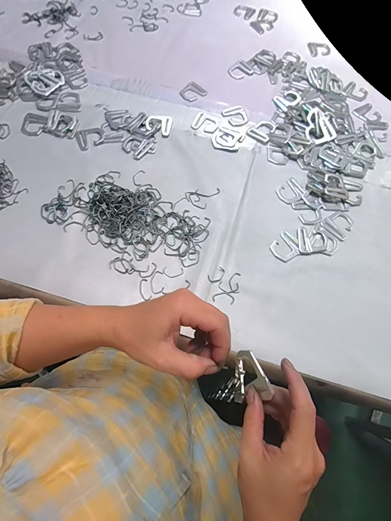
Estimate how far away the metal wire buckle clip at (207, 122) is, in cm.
56.0
